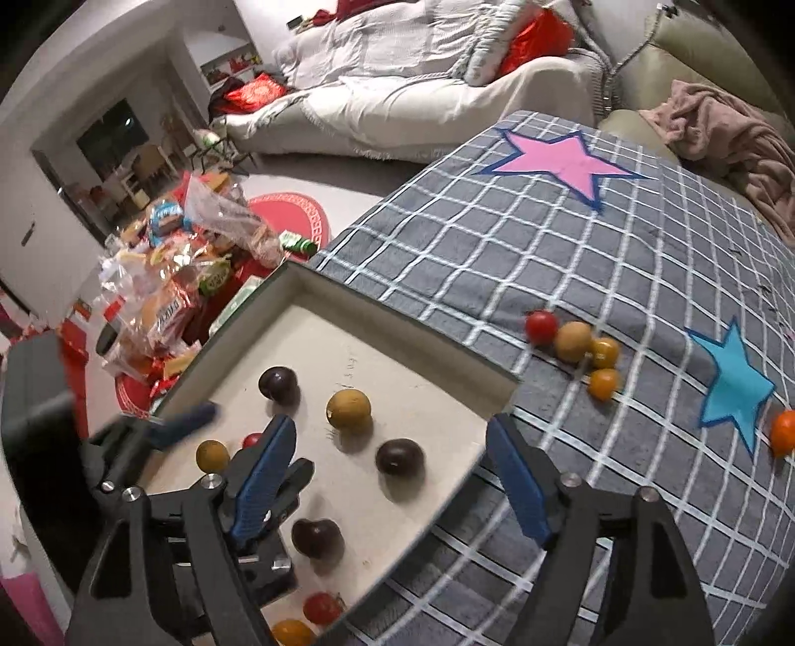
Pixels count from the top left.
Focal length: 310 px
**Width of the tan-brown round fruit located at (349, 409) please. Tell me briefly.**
It measures about 2.6 centimetres.

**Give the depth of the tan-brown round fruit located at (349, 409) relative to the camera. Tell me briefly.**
Somewhere near 17.3 centimetres.

